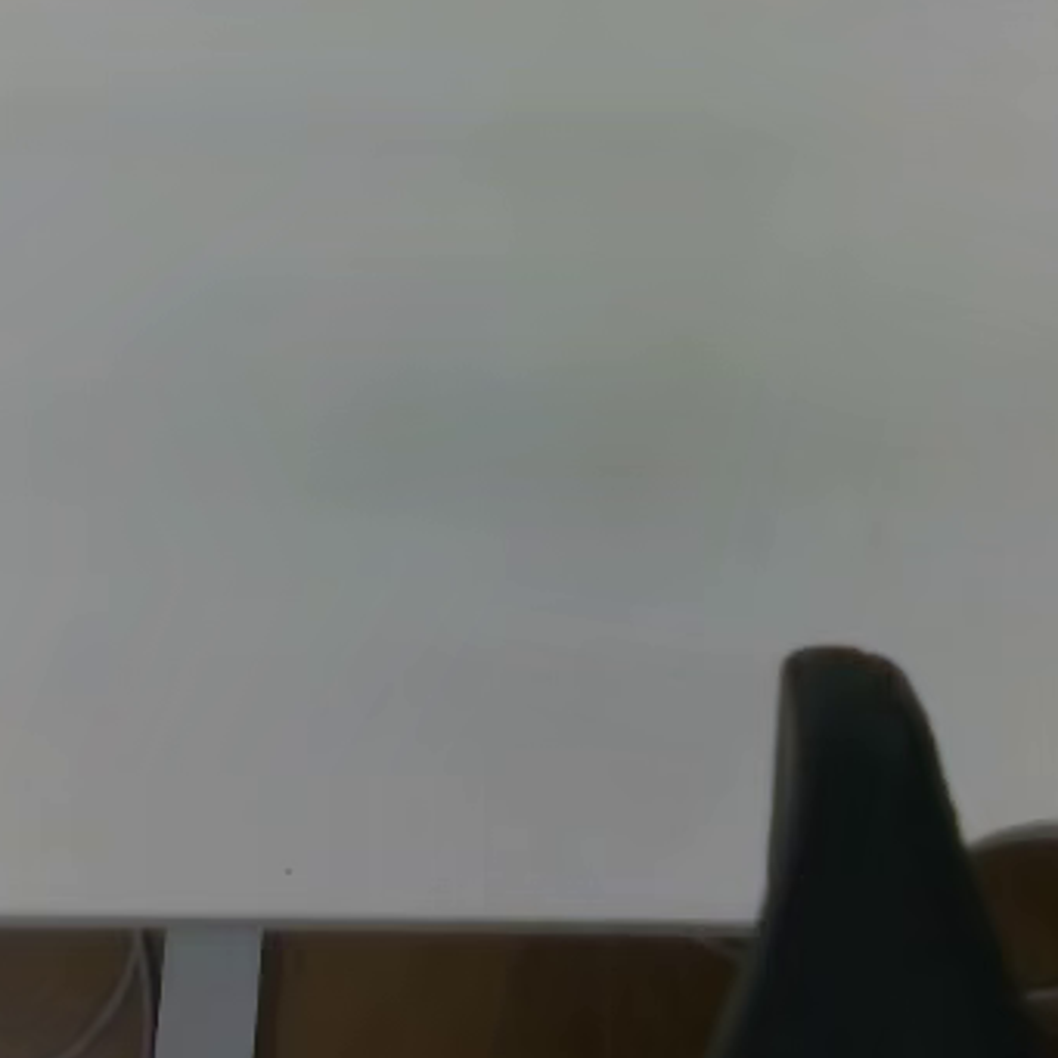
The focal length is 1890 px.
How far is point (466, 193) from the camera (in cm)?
53.2
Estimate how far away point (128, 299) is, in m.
0.52
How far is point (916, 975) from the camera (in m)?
0.09
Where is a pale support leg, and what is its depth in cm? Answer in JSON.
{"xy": [212, 966], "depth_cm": 124.0}
